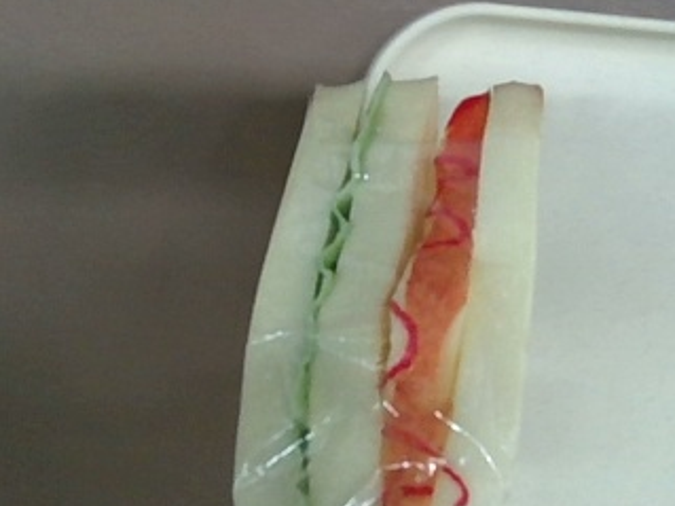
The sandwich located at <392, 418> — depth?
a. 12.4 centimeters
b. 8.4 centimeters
a
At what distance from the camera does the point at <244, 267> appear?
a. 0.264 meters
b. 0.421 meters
a
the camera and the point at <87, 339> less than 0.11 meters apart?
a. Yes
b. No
b
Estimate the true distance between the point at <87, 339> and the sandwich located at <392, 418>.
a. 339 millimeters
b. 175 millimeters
b
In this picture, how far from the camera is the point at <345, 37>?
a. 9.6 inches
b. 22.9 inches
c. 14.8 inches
a
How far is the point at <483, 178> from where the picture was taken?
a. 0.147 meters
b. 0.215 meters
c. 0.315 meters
a
